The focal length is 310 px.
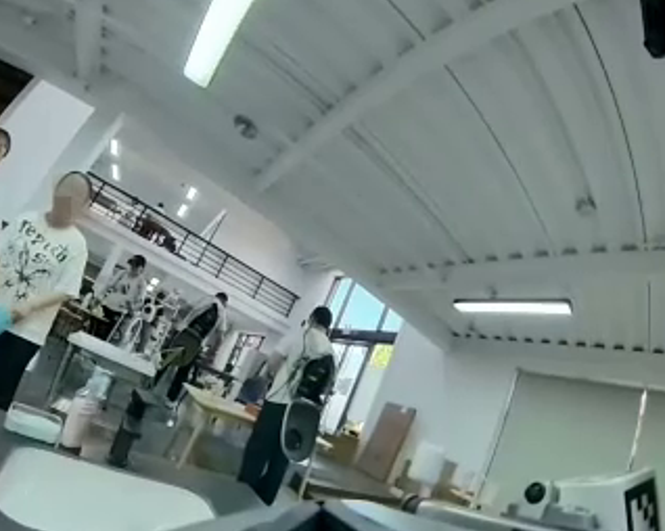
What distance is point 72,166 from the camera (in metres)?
2.132

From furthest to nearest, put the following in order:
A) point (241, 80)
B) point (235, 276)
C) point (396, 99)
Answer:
point (235, 276) → point (241, 80) → point (396, 99)

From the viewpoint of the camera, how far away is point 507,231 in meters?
2.408

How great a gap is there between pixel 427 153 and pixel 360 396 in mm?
3648

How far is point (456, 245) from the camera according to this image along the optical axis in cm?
285.0

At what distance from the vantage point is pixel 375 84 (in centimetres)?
174.6

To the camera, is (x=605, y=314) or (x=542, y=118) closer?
(x=542, y=118)

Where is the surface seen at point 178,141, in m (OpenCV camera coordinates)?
(-1.330, -1.159, 2.672)

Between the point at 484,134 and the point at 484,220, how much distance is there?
0.809 meters

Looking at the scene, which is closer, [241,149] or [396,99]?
[396,99]

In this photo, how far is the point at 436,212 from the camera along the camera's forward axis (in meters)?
2.597

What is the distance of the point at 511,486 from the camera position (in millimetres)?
2886

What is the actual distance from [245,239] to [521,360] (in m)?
4.124

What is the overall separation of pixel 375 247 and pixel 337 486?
257.6cm

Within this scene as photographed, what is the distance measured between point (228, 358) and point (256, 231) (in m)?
1.885

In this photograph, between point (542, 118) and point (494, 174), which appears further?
point (494, 174)

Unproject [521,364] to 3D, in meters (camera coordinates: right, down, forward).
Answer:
(2.483, 1.175, 3.630)

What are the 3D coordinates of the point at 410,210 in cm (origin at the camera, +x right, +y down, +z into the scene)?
(64.6, -47.1, 266.1)

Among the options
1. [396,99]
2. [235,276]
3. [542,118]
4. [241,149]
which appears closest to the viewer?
[542,118]

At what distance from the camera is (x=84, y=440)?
49.5 cm

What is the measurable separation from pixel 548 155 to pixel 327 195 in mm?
1799

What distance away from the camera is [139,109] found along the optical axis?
8.173 ft

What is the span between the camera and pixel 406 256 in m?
3.330
